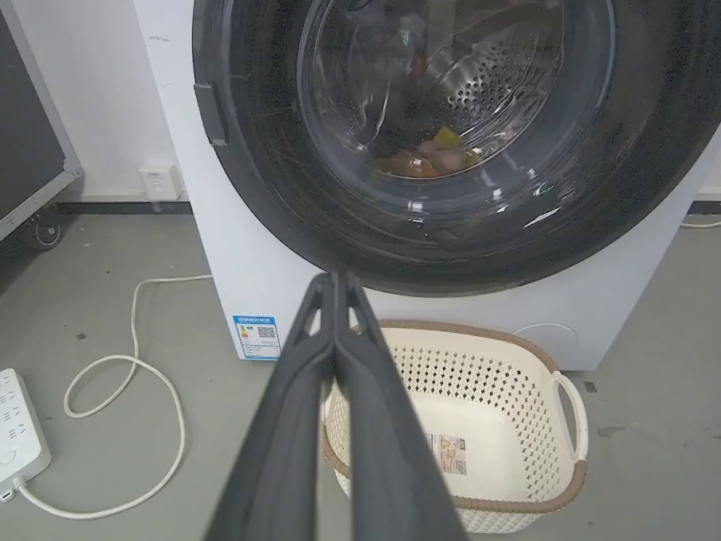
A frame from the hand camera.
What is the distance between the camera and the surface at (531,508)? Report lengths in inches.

The camera is 15.4 in from the surface at (531,508).

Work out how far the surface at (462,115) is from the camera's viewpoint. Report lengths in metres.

0.450 m from the camera.

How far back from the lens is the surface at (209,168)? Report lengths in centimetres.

That's 45.3 cm.

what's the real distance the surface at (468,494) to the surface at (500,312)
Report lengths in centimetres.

Around 25.6 cm, point to point.

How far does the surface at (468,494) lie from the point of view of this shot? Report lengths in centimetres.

That's 54.5 cm.

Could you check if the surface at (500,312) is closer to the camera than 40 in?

yep

